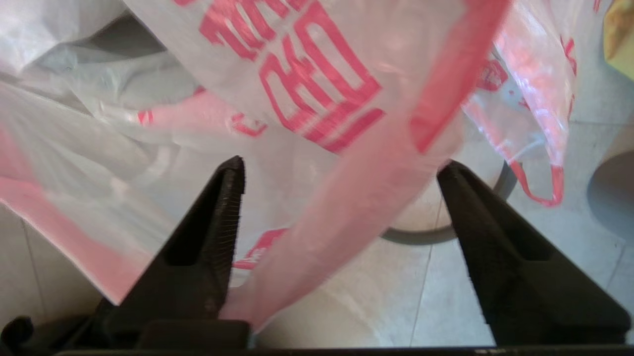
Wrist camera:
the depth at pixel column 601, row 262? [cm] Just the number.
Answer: 50.5
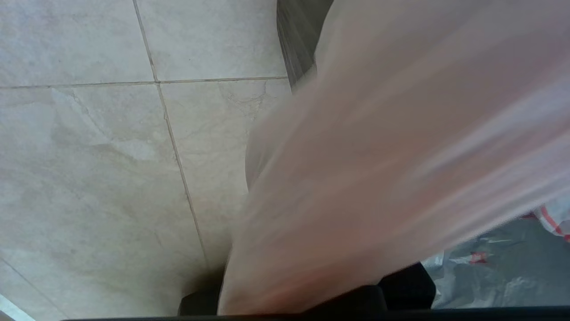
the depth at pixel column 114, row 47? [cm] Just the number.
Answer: 27.7
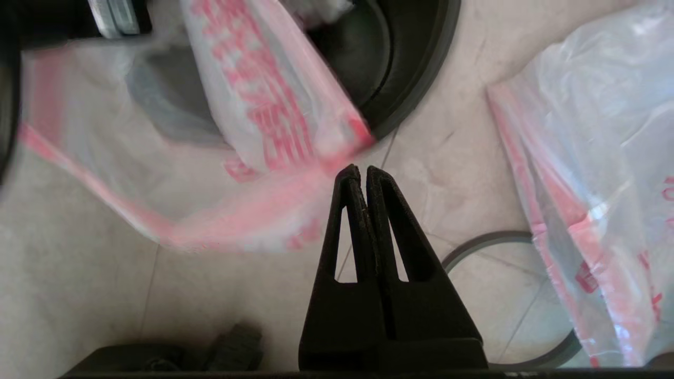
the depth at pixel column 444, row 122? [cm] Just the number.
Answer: 49.3
